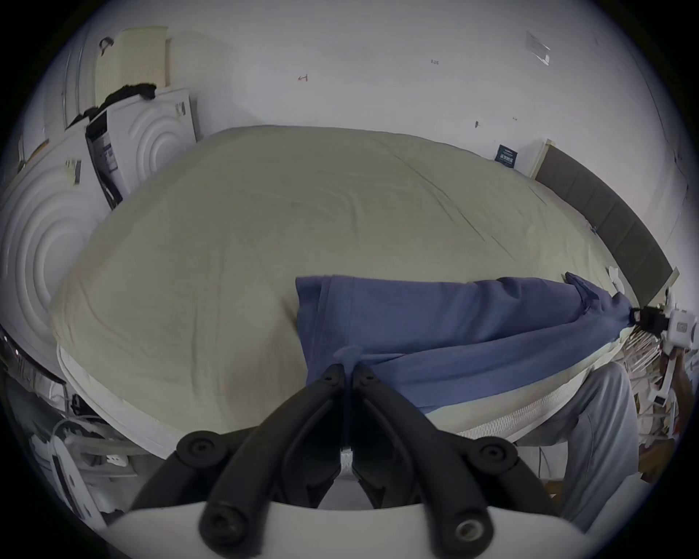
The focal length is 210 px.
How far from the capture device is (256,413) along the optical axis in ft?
0.431

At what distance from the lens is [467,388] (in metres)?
0.132

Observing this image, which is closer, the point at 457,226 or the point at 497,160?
the point at 457,226

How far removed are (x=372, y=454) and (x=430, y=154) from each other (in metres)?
0.811

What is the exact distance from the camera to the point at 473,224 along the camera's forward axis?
326 mm

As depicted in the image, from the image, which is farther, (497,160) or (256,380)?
(497,160)

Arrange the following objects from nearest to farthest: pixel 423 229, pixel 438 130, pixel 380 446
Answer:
pixel 380 446 → pixel 423 229 → pixel 438 130

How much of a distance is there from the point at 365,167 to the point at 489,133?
1.107 meters

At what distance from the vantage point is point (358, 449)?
0.249 feet

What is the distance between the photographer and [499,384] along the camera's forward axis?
133mm

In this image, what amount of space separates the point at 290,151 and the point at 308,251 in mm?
411

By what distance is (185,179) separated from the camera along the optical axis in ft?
1.204

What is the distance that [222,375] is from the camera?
145 mm

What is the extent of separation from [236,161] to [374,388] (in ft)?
1.925

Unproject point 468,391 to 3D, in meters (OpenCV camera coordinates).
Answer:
(0.094, 0.088, 0.132)

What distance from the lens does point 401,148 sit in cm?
60.5

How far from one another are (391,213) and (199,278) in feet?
0.931

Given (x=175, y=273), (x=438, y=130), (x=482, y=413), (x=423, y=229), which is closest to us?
(x=482, y=413)

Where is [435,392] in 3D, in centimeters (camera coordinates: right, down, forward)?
(6.3, 8.3, 13.1)

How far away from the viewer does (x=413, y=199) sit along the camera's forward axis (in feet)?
1.148

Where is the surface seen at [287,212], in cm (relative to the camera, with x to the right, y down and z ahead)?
(-9.3, -10.1, 28.8)

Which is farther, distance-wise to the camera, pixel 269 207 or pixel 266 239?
pixel 269 207

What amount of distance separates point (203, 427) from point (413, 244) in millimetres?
308
